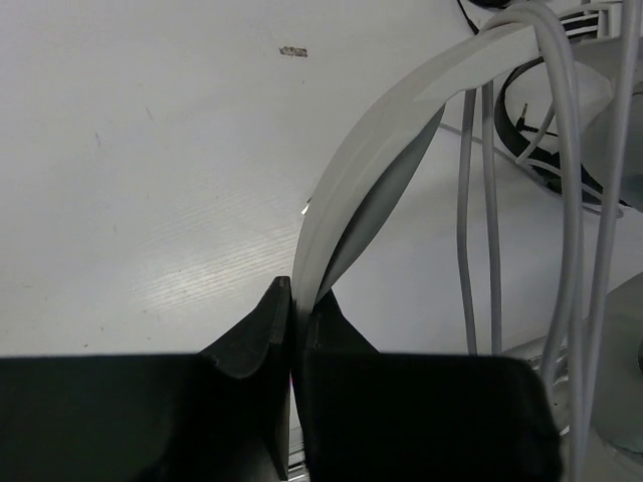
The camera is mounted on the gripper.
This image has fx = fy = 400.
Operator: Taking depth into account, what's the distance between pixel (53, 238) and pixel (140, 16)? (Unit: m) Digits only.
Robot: 0.267
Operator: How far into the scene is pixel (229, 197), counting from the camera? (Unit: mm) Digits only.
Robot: 430
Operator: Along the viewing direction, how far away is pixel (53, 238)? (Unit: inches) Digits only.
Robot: 17.1
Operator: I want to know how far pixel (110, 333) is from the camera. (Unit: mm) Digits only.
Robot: 429
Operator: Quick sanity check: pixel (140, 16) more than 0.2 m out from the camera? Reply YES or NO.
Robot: YES
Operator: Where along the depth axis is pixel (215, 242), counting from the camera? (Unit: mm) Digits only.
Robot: 429
